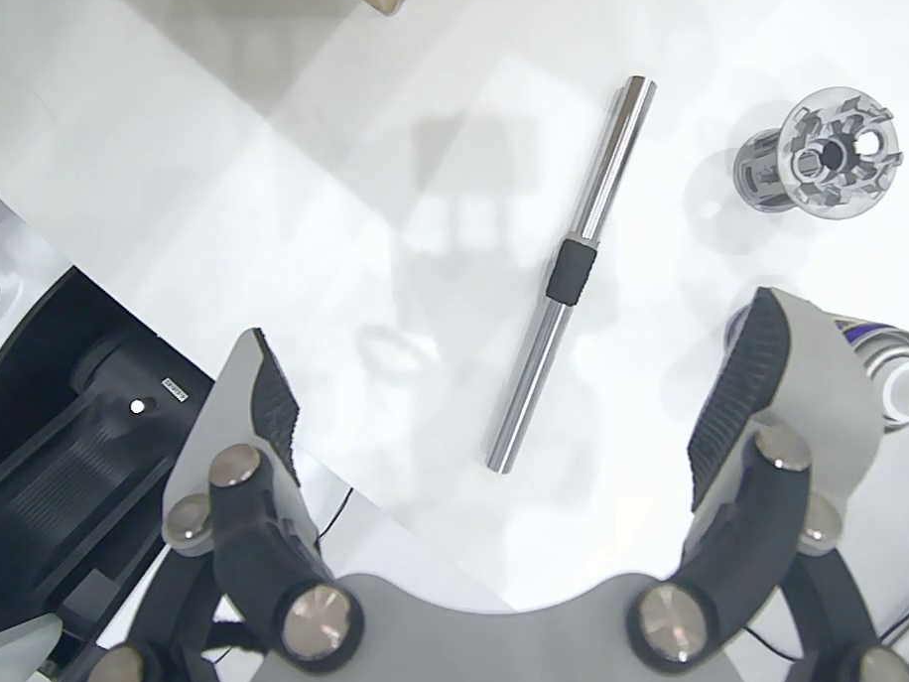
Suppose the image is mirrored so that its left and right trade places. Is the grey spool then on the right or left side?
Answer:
Left
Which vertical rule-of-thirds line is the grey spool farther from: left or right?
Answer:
Left
